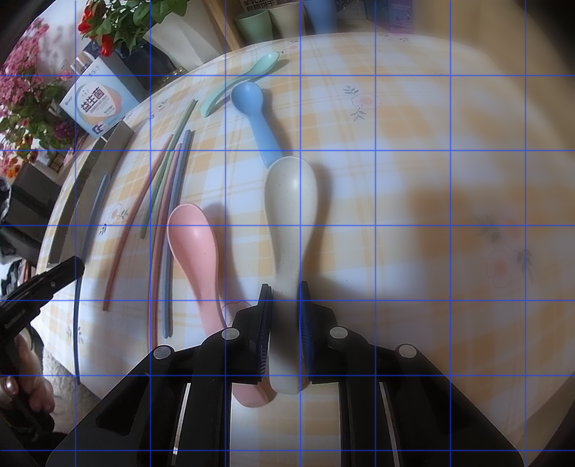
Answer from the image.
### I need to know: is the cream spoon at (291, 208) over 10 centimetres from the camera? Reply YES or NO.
YES.

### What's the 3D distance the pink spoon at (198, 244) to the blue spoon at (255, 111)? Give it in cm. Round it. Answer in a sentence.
Going straight from the pink spoon at (198, 244) to the blue spoon at (255, 111) covers 14 centimetres.

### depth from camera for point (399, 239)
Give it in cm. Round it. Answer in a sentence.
The picture puts point (399, 239) at a depth of 13 centimetres.

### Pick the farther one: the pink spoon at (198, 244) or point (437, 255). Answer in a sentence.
Of the pink spoon at (198, 244) and point (437, 255), the more distant from the viewpoint is the pink spoon at (198, 244).

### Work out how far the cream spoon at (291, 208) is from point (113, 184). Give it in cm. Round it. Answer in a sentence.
In the real scene, the cream spoon at (291, 208) and point (113, 184) are separated by 30 centimetres, point to point.

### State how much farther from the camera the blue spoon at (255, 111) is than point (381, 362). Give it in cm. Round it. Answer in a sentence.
The difference in camera distance, the blue spoon at (255, 111) minus point (381, 362), is 12 centimetres.

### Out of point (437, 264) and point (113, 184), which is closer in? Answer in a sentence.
Of point (437, 264) and point (113, 184), the camera is closer to point (437, 264).

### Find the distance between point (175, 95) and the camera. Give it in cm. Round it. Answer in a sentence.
Looking through the camera, point (175, 95) is about 33 centimetres away.

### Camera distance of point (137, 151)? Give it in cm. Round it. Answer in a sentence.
Point (137, 151) appears at a camera distance of 27 centimetres.

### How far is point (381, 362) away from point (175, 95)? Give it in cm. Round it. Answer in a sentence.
Point (381, 362) and point (175, 95) are 48 centimetres apart.

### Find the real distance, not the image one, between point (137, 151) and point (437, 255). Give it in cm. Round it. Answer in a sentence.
A straight line from point (137, 151) to point (437, 255) would be 39 centimetres long.

